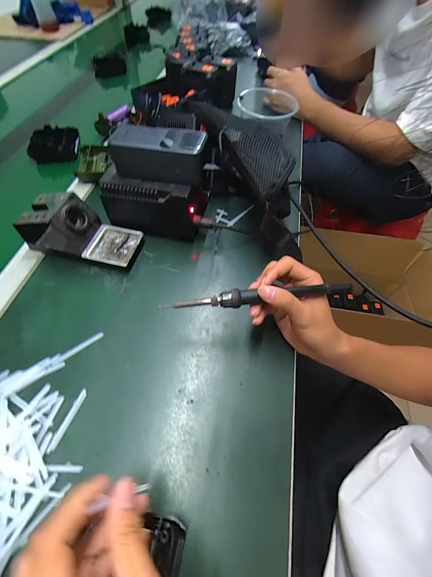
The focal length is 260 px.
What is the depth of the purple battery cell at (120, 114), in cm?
56.8
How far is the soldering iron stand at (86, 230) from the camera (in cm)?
39.5
